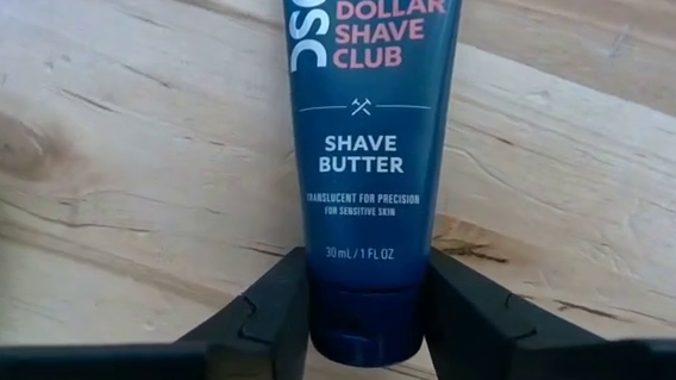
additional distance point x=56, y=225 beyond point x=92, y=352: 8 cm
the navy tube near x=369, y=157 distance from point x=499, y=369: 5 cm
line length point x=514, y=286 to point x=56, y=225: 14 cm
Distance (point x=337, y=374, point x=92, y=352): 10 cm
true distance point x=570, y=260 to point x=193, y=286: 11 cm
